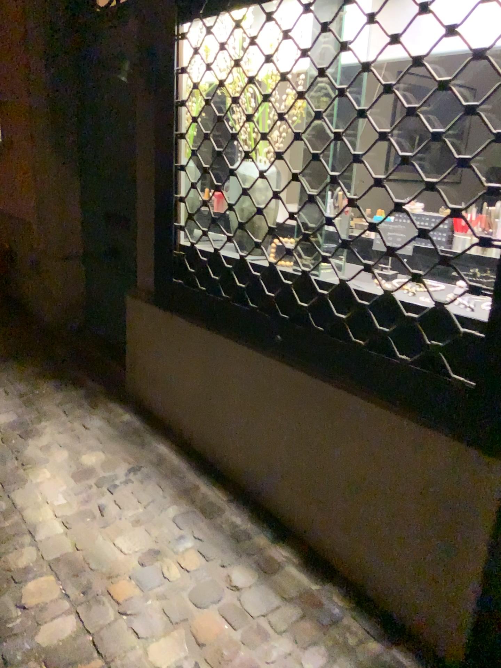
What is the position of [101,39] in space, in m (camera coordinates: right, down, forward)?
(-0.82, -1.60, 3.09)

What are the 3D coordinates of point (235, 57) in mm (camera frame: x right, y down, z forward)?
(-56, -1018, 2094)

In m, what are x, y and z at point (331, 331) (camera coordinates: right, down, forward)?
(0.26, 0.02, 1.78)

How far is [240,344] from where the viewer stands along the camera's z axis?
2.12m

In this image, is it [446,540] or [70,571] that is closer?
[446,540]

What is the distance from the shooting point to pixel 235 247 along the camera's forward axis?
2135mm

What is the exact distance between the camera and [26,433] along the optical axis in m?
2.46

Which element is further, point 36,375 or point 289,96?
point 36,375

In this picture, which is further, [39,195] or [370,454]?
[39,195]

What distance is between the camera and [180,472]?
2285 millimetres

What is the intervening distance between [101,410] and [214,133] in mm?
1412

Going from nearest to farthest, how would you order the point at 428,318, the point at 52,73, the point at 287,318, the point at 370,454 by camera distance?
the point at 428,318 < the point at 370,454 < the point at 287,318 < the point at 52,73

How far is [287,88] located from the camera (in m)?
2.00

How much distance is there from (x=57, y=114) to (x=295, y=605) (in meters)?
2.95

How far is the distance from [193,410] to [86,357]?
110 cm

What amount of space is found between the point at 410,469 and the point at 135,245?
5.65 ft

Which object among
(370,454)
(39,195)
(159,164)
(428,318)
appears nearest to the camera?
(428,318)

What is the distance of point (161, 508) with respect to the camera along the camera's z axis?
6.75 ft

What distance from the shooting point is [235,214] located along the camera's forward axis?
6.83 feet

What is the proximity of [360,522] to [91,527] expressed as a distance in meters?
0.93

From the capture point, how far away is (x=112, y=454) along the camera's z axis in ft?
7.75

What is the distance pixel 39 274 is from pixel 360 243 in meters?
2.75

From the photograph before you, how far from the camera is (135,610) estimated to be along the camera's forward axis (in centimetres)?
162
